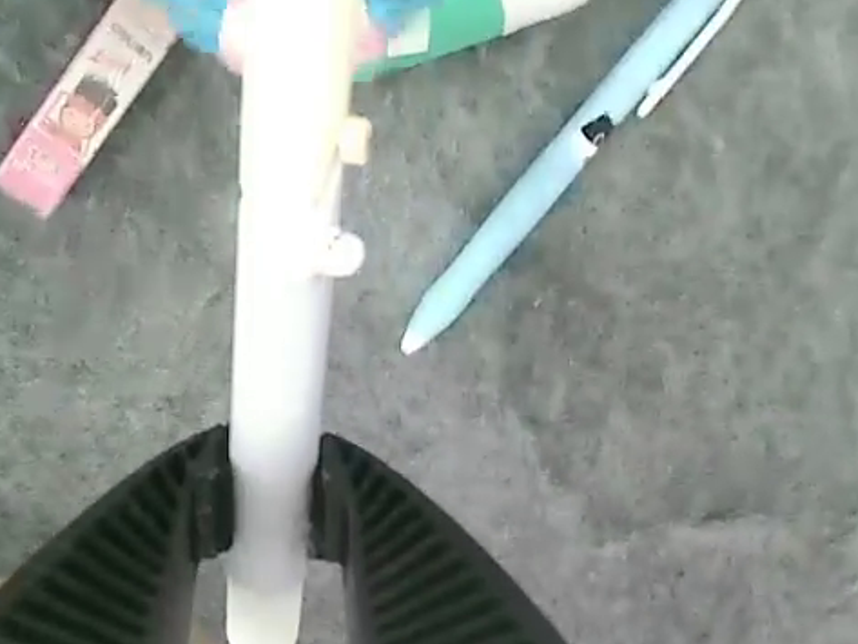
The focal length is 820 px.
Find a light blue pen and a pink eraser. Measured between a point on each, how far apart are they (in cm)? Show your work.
Light blue pen: pixel (702, 6), depth ≈ 20.7 cm
Pink eraser: pixel (106, 75), depth ≈ 19.7 cm
Offset across the image ≈ 14.9 cm
Depth offset = 20.7 - 19.7 = 1.0 cm
Total distance = √(offset across the image² + depth offset²) = √(14.9² + 1.0²) = 14.9 cm
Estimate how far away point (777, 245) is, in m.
0.234
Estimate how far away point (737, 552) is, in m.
0.264
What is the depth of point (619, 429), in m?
0.248
